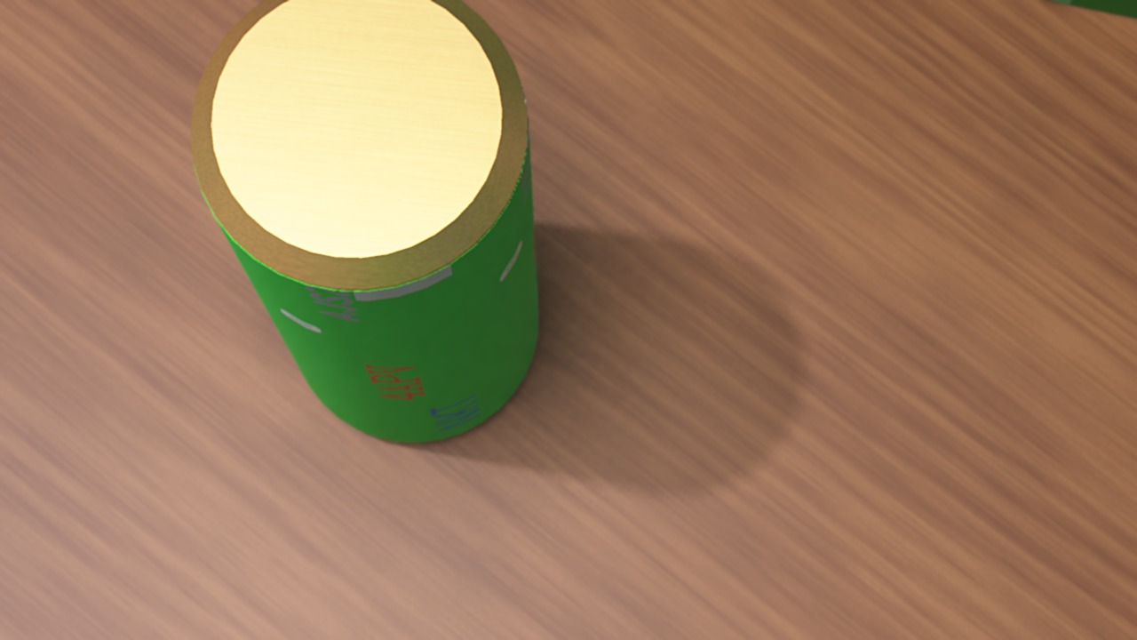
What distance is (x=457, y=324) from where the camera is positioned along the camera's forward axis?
35.9 cm

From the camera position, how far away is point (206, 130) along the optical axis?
32.5cm

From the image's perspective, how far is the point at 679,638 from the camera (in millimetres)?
438

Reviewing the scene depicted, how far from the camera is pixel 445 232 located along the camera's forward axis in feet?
1.052

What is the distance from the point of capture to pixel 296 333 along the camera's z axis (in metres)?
0.370

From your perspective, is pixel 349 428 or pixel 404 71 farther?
pixel 349 428

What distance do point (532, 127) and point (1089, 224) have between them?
0.409 ft

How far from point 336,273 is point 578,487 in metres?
0.138

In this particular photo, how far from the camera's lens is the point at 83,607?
1.442ft

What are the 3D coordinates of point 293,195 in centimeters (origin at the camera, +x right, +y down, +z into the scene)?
(-4.2, -1.9, 32.2)

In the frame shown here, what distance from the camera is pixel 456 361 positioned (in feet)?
1.256

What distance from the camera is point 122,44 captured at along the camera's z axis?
471mm

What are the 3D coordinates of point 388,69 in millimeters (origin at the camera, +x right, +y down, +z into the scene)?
(-28, -39, 327)

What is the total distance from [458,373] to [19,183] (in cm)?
12.9

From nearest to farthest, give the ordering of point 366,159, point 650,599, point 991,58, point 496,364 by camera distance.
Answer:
point 366,159 → point 496,364 → point 650,599 → point 991,58

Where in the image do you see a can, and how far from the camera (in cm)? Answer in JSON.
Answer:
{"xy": [378, 203], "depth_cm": 32.1}

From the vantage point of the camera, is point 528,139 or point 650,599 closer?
point 528,139

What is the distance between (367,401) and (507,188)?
0.093 m
